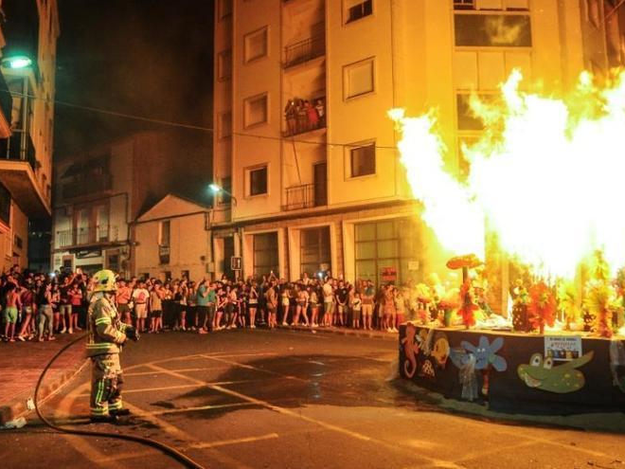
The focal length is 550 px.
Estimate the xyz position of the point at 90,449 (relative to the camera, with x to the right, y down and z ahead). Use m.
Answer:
(-2.39, 2.31, 5.91)

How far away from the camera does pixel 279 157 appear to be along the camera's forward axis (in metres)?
27.2

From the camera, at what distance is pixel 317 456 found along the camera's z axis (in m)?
5.64

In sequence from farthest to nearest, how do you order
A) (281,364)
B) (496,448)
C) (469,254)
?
(281,364) → (469,254) → (496,448)

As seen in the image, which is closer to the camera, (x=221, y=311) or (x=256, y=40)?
(x=221, y=311)

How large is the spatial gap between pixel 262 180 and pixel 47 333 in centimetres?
1447

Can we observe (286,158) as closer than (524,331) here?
No

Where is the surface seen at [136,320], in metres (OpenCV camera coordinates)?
(-6.11, 3.00, 19.12)

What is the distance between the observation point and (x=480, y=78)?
891 inches

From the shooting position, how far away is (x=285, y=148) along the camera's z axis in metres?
27.1

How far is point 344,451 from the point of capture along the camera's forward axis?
5787 millimetres

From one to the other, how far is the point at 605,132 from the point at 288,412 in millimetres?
8900

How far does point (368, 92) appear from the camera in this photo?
23.8 m

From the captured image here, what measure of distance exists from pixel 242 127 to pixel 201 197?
7050 millimetres

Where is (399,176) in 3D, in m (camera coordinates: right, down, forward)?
(3.61, -2.41, 22.63)

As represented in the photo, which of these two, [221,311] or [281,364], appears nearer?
[281,364]

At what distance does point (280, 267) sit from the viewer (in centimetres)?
2696

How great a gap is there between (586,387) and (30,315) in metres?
14.4

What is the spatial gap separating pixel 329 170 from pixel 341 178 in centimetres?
73

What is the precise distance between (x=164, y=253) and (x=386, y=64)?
59.9 feet

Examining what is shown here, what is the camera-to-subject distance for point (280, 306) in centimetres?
2216

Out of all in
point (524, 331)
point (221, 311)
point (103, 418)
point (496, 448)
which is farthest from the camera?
point (221, 311)

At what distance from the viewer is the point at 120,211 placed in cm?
3788
